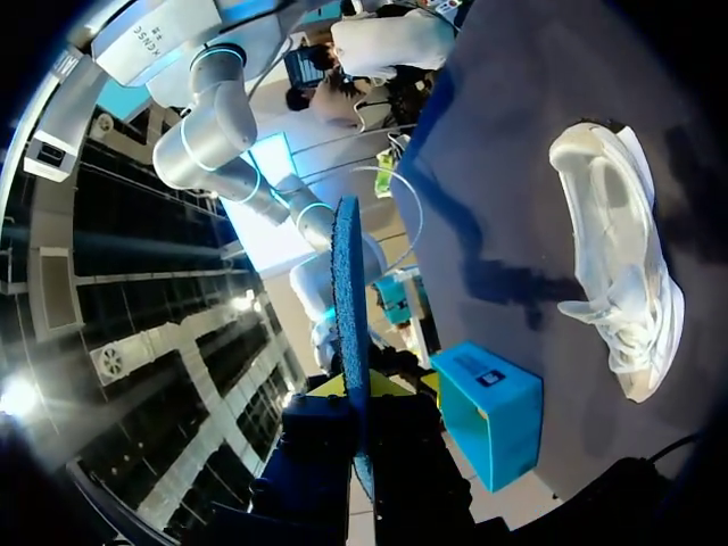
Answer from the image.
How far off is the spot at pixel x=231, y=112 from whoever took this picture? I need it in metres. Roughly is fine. 0.26
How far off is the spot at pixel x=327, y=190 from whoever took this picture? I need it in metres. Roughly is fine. 2.06
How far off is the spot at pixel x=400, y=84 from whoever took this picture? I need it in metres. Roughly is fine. 1.46
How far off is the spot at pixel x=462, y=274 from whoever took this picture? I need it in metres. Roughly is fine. 0.62
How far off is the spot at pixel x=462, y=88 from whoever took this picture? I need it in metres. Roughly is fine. 0.30
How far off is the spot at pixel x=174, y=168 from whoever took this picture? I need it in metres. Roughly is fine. 0.27
